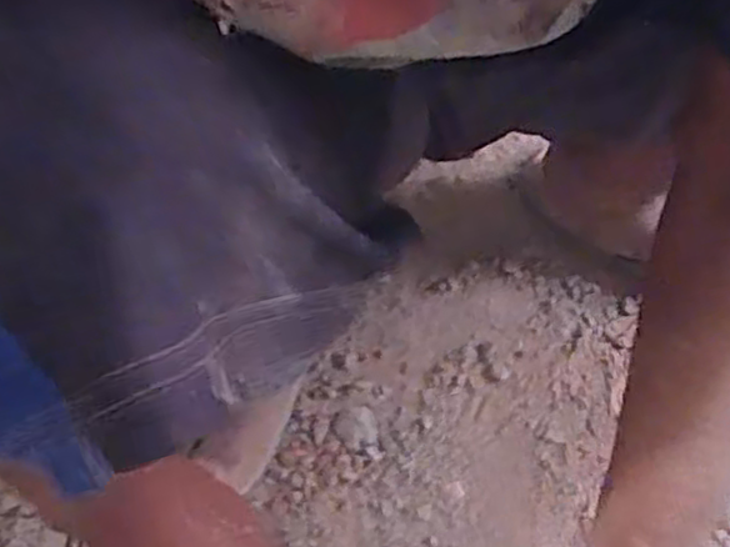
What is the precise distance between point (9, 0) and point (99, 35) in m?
0.018

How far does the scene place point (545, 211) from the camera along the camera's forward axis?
66.8 cm

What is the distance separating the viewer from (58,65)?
0.642 feet

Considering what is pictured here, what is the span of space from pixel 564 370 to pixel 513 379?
39 mm

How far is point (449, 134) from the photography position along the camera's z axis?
0.498 m

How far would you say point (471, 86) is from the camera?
442 mm

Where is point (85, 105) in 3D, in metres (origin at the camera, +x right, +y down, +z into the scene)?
(-0.056, -0.033, 0.194)

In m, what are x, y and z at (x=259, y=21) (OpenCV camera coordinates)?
(-0.024, -0.060, 0.226)

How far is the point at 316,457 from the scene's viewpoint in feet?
1.893

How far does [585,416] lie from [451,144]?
215mm

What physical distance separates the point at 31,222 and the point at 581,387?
474 mm

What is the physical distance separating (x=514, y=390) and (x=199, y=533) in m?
0.297

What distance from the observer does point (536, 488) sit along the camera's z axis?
56.0cm

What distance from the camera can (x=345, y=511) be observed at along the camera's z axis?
56.0cm

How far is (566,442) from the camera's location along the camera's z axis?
1.885 feet

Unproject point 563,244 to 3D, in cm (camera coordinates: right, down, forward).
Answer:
(15.8, -2.2, 66.1)

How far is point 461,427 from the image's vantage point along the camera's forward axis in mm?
586
